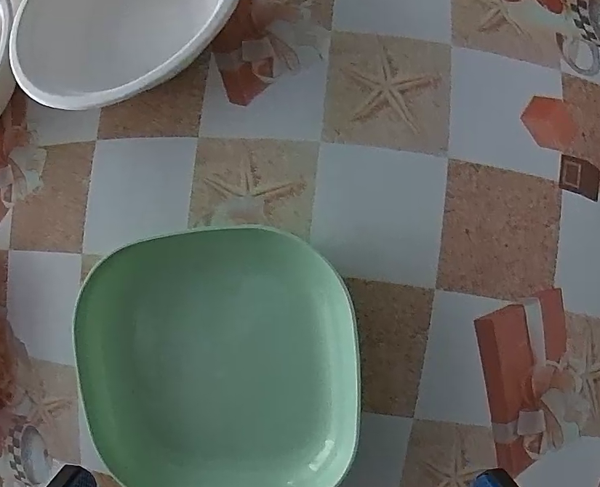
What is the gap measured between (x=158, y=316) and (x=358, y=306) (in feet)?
0.347

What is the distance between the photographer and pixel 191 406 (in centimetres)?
22.7

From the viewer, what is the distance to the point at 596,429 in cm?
19.1

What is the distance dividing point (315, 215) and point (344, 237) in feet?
0.058

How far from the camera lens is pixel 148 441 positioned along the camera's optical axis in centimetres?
22.3

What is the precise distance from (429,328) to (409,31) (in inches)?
6.19

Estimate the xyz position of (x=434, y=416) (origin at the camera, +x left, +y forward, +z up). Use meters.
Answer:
(-0.069, 0.208, -0.085)

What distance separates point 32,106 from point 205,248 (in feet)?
0.561

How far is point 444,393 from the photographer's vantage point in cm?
20.8

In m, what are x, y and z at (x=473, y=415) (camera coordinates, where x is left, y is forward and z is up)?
(-0.090, 0.204, -0.084)

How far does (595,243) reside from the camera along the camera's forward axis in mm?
197

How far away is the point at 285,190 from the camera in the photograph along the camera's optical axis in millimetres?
226

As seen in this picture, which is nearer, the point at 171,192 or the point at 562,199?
the point at 562,199

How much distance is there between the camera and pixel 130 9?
0.744ft

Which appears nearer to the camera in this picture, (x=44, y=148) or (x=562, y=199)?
(x=562, y=199)

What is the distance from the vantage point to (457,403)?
0.207 meters

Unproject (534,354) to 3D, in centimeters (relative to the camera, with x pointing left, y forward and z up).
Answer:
(-11.9, 20.1, -5.1)

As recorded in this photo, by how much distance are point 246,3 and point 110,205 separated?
142 millimetres

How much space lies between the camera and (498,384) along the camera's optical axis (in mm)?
203

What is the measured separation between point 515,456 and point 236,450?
0.153 meters
